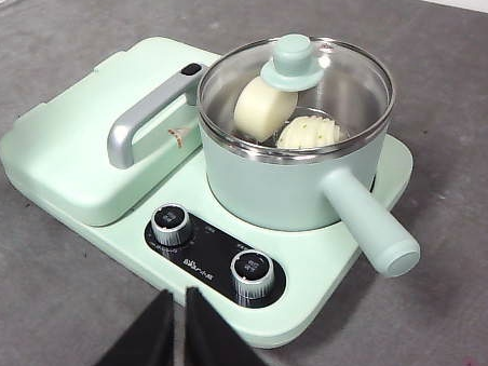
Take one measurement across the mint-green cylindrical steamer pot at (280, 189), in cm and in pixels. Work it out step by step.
Actual size ≈ 14.2 cm
Opposite edges: (207, 176), (380, 150)
Apparent size = √((380 - 207)² + (176 - 150)²) = 175 px
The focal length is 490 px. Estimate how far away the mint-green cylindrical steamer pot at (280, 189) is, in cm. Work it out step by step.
Distance from the camera = focal length × actual size / apparent size = 490 × 14.2 / 175 = 39.8 cm
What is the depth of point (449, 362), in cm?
37.4
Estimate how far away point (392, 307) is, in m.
0.412
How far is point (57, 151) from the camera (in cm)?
47.2
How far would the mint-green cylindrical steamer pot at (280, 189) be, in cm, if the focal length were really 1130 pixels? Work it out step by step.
Distance from the camera = focal length × actual size / apparent size = 1130 × 14.2 / 175 = 91.7 cm
